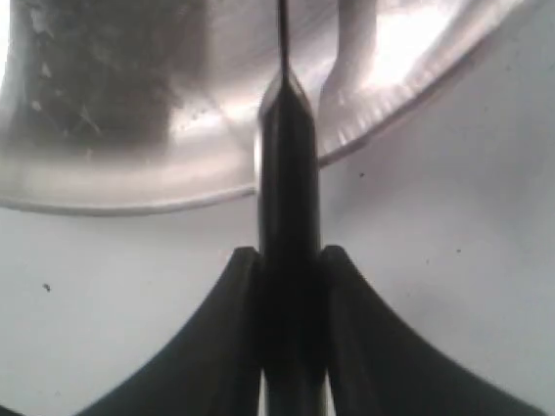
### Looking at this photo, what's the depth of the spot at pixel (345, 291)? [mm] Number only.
96

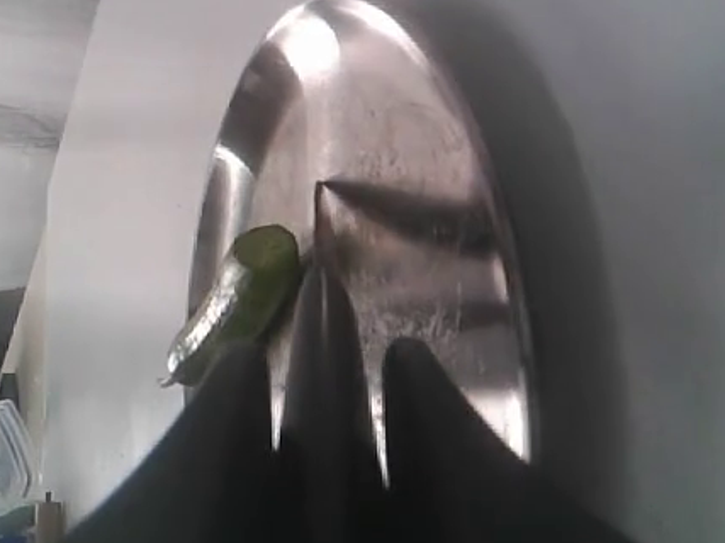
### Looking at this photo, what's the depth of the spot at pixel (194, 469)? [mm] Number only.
82

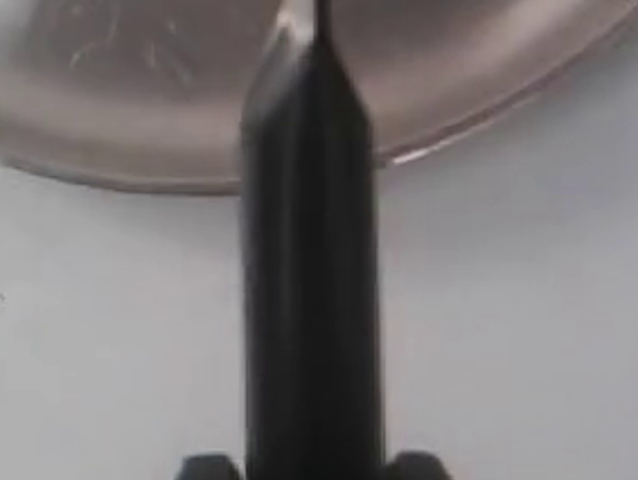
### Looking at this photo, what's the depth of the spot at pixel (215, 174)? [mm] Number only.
243

